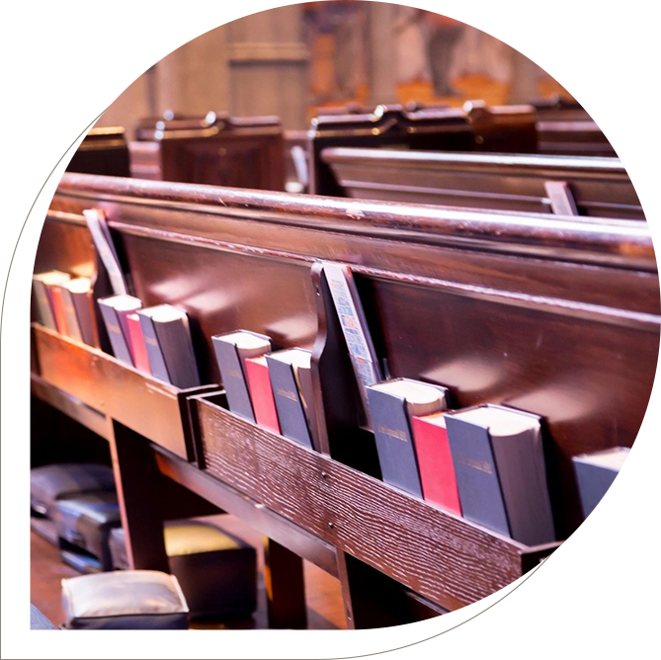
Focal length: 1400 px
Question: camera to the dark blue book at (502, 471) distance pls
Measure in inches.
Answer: 76.0in

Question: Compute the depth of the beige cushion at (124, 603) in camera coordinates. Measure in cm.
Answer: 283.4cm

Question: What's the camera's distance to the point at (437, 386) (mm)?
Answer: 2128mm

